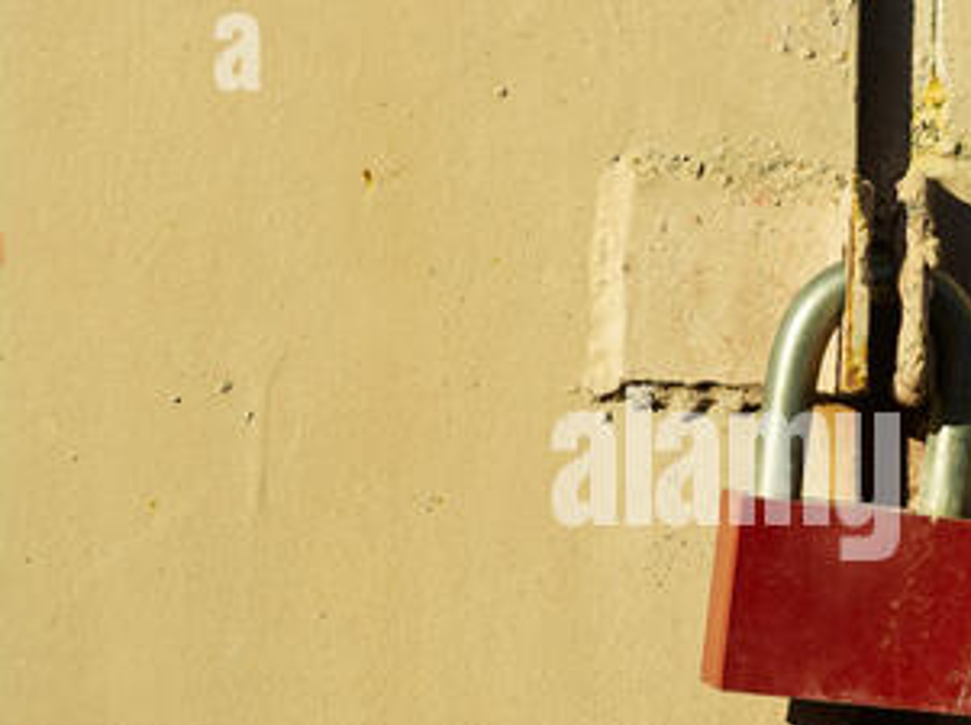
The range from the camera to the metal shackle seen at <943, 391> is 48.2 cm.
